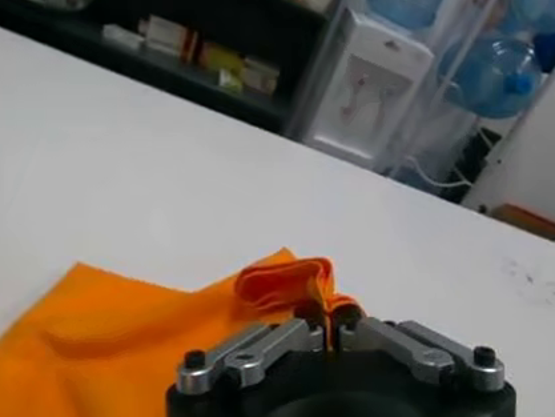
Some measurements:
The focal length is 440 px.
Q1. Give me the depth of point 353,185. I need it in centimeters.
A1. 63.1cm.

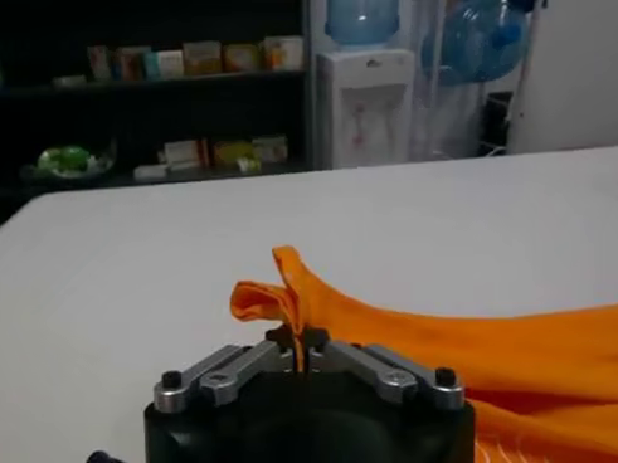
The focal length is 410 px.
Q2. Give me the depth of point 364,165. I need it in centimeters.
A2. 163.7cm.

